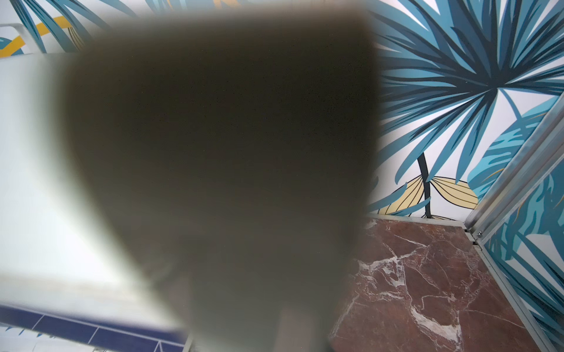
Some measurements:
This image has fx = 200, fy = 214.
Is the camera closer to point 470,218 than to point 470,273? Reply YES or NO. NO
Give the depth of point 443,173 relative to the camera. 409 mm
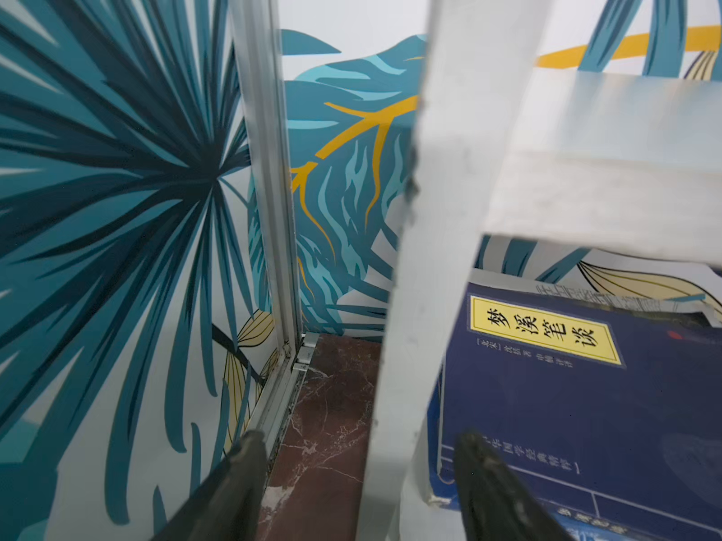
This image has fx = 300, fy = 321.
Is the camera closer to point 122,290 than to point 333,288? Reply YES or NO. YES
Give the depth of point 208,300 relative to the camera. 280 mm
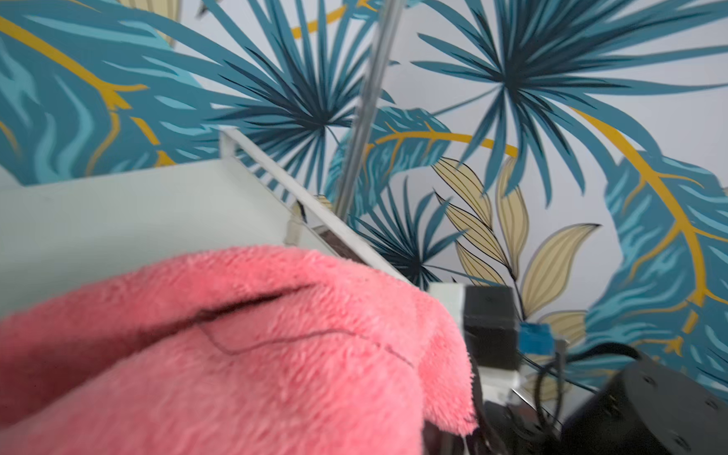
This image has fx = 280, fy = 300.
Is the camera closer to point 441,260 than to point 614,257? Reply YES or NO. NO
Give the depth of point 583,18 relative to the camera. 386 mm
